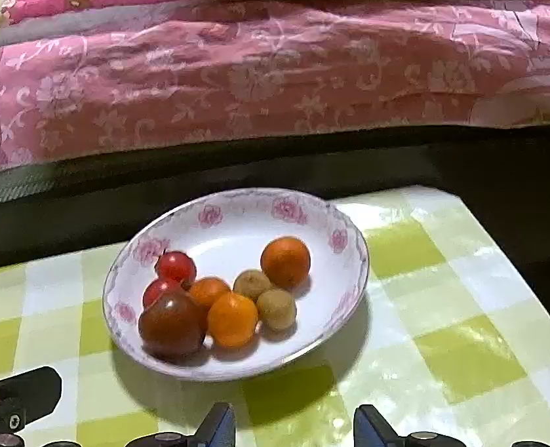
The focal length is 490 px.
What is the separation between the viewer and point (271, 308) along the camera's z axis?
29.5cm

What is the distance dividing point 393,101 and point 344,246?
14.0cm

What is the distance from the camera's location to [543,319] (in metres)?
0.29

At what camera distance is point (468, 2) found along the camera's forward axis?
15.08 inches

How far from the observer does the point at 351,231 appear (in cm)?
33.8

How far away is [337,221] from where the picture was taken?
353 mm

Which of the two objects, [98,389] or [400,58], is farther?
[400,58]

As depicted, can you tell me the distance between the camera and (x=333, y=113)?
1.302ft

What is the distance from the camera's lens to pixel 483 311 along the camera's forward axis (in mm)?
301

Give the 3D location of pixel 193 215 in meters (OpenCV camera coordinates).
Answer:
(-0.065, -0.007, 0.388)

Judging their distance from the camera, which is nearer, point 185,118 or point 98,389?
point 98,389

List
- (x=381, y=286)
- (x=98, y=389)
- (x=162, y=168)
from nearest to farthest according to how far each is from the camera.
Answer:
(x=98, y=389) → (x=381, y=286) → (x=162, y=168)

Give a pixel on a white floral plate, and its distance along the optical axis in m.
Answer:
(230, 223), 0.391 m

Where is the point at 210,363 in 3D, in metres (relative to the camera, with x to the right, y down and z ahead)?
(-0.040, 0.085, 0.288)

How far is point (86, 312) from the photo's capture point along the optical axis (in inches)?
13.82

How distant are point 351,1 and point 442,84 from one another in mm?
105

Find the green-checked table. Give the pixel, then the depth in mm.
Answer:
(459, 360), 274 mm

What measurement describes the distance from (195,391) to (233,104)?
0.22 metres

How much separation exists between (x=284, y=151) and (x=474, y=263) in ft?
0.59

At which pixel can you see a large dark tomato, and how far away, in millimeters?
(172,326), 273 millimeters
